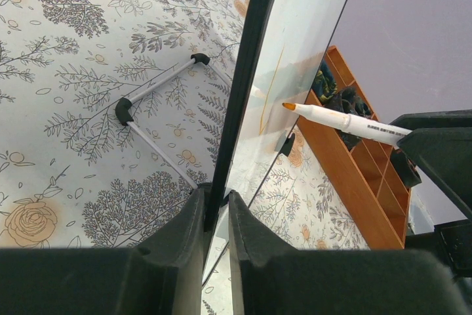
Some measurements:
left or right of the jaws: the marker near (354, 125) Right
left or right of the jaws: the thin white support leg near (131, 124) Left
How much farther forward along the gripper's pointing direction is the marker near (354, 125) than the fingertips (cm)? About 2.6 centimetres
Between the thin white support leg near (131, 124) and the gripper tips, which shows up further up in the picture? The thin white support leg near (131, 124)
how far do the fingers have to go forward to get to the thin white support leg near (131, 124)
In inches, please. About 3.7 inches
